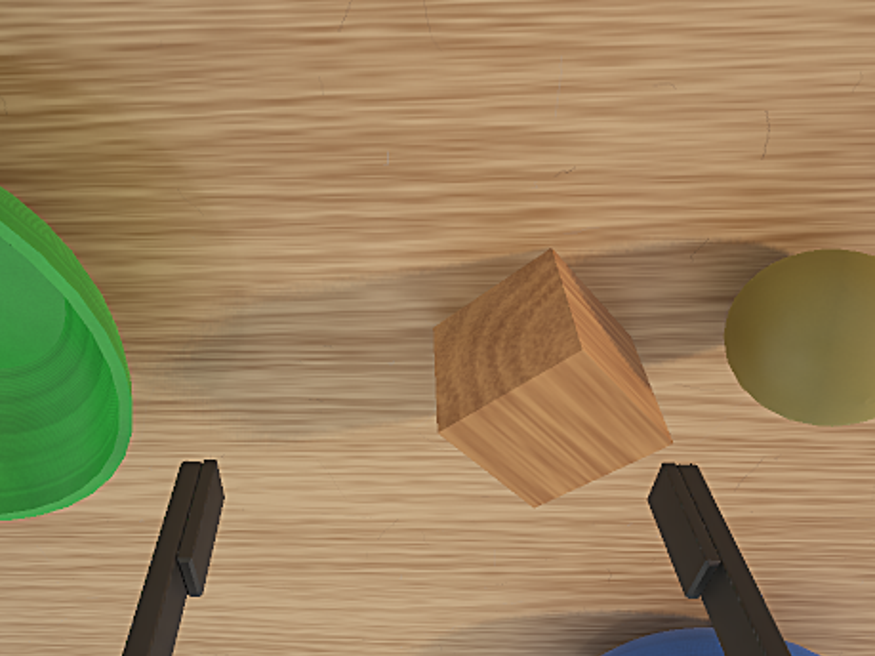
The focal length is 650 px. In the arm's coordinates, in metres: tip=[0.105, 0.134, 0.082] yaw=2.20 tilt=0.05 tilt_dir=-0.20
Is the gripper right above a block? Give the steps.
Block: at (544, 384)
Where the gripper would land: (429, 268)
Error right in the picture ~ 0.023 m
Error up in the picture ~ -0.003 m
Picture right, in the arm's axes = (cos(yaw), sin(yaw)) = (cos(2.20), sin(2.20)) = (-0.589, 0.808)
Picture up, in the arm's axes = (-sin(yaw), cos(yaw)) = (-0.808, -0.589)
Move = error right * picture right + error up * picture up = 0.023 * (-0.589, 0.808) + (-0.003) * (-0.808, -0.589) = (-0.011, 0.020) m
Target = tip + move = (0.105, 0.134) + (-0.011, 0.020) = (0.094, 0.154) m
Distance to move = sqrt((-0.011)**2 + 0.020**2) = 0.023 m
Lined up (within 0.02 m)? 0.023 >= 0.02, so no
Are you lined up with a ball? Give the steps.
Ball: at (832, 338)
Where the gripper would land: (429, 268)
Error right in the picture ~ 0.079 m
Error up in the picture ~ 0.010 m, ignoring height (the point only appears below the landing spot because of the viewpoint)
Picture right, in the arm's axes = (cos(yaw), sin(yaw)) = (cos(2.20), sin(2.20)) = (-0.589, 0.808)
Picture up, in the arm's axes = (-sin(yaw), cos(yaw)) = (-0.808, -0.589)
Move = error right * picture right + error up * picture up = 0.079 * (-0.589, 0.808) + 0.010 * (-0.808, -0.589) = (-0.055, 0.058) m
Target = tip + move = (0.105, 0.134) + (-0.055, 0.058) = (0.050, 0.192) m
Distance to move = sqrt((-0.055)**2 + 0.058**2) = 0.080 m
Lined up (within 0.02 m)? 0.080 >= 0.02, so no
